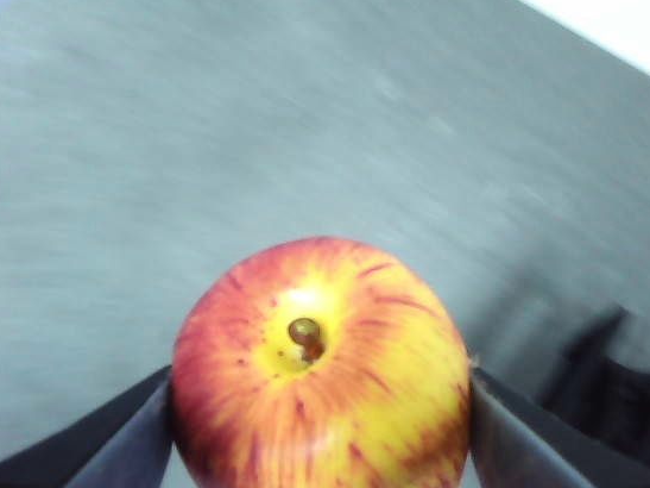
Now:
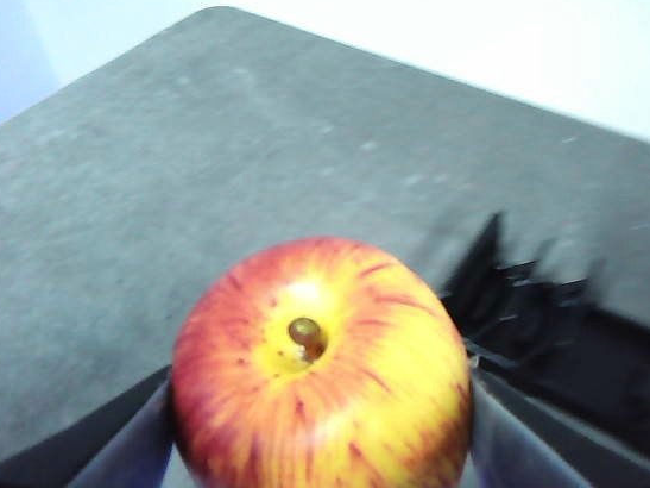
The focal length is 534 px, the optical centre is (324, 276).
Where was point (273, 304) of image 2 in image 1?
moved
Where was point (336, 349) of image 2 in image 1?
moved
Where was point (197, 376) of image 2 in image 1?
moved
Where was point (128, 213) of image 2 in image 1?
[106, 193]
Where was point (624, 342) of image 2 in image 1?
out of view
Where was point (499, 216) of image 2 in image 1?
[620, 304]
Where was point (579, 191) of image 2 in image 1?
out of view
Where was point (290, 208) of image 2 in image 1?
[323, 211]
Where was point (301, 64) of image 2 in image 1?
out of view
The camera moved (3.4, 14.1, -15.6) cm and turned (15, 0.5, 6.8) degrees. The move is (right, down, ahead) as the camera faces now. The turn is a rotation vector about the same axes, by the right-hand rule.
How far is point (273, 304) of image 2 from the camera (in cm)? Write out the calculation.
Same point in image 1: it moved, so can't triangulate
Estimated depth ≈ 11.8 cm
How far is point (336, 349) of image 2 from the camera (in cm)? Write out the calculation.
Same point in image 1: it moved, so can't triangulate
Estimated depth ≈ 11.0 cm
